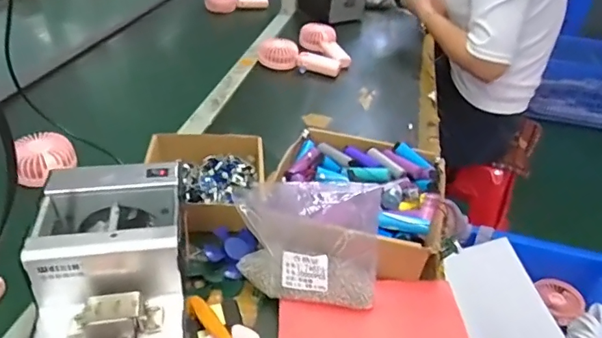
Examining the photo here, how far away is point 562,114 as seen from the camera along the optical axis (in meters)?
2.105

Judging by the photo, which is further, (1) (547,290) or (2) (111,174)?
(1) (547,290)

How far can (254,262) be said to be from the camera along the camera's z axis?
54.1 cm

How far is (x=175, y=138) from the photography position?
0.704 metres

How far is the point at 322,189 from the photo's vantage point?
49.8 cm

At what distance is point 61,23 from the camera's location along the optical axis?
1.434 metres

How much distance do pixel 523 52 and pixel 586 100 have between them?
4.261ft

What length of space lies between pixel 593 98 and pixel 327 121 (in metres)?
1.713

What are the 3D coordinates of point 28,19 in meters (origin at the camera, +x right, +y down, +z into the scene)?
(-0.771, -0.422, 1.365)

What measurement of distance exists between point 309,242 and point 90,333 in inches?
9.63

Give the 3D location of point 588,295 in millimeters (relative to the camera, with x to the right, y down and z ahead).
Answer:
(500, 220, 842)

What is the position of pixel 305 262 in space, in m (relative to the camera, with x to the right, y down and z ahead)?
(0.005, 0.097, 0.504)

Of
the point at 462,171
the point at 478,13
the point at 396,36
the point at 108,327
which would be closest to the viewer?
the point at 108,327

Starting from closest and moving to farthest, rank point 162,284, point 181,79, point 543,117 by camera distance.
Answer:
point 162,284
point 181,79
point 543,117

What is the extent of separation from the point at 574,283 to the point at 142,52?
1301mm

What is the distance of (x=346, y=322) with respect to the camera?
0.506 metres

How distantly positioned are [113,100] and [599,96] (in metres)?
1.932

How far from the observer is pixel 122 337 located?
0.393 meters

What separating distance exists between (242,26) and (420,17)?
53.0cm

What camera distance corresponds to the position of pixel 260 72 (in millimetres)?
1044

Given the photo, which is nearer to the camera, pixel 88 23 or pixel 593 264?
pixel 593 264

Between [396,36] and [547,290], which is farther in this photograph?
[396,36]

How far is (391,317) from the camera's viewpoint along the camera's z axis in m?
0.512
